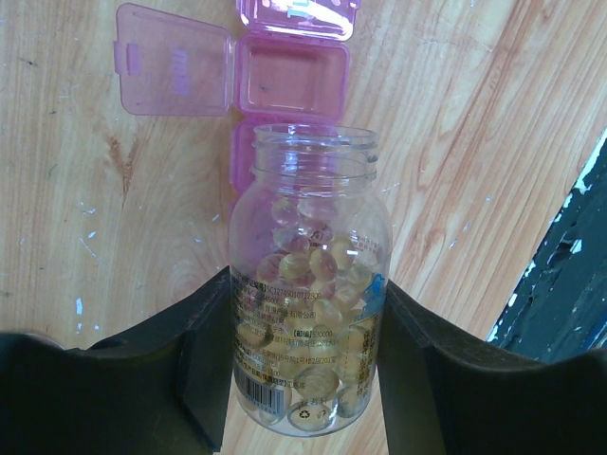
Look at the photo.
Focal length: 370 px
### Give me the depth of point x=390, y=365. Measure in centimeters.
11.0 centimeters, roughly.

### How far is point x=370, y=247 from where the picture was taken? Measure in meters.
It's roughly 0.107 meters from the lens.

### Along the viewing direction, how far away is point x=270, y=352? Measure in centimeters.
Somewhere near 10.8 centimeters.

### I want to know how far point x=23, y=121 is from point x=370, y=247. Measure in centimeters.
Just about 14.3 centimeters.

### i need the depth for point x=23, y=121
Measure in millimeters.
Looks like 143 millimeters.

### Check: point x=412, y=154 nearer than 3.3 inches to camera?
nope

